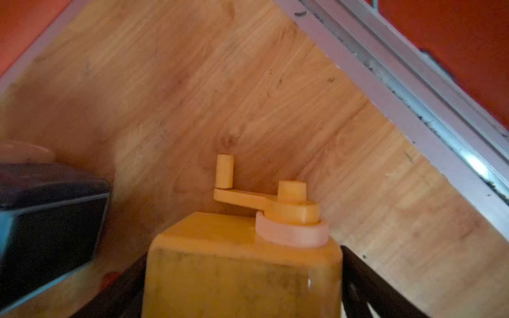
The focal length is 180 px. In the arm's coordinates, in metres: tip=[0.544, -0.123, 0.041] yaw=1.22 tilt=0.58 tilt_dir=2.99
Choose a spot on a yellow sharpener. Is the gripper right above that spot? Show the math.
Yellow sharpener: pixel (242, 275)
Where the gripper would land: (250, 257)
Offset right in the picture ≈ 0.001 m
Offset up in the picture ≈ 0.007 m (as if seen from straight overhead; perspective puts the point's pixel below the landing spot)
Picture right, in the arm's axes = (cos(yaw), sin(yaw)) = (cos(1.22), sin(1.22)) = (0.344, 0.939)
Picture up, in the arm's axes = (-sin(yaw), cos(yaw)) = (-0.939, 0.344)
Move = offset right · picture right + offset up · picture up = 0.001 · (0.344, 0.939) + 0.007 · (-0.939, 0.344) = (-0.006, 0.003) m
New position = tip + move = (0.544, -0.123) + (-0.006, 0.003) = (0.538, -0.120) m
Length of the move = √((-0.006)² + 0.003²) = 0.007 m
Lined up (within 0.02 m)? 0.007 < 0.02, so yes
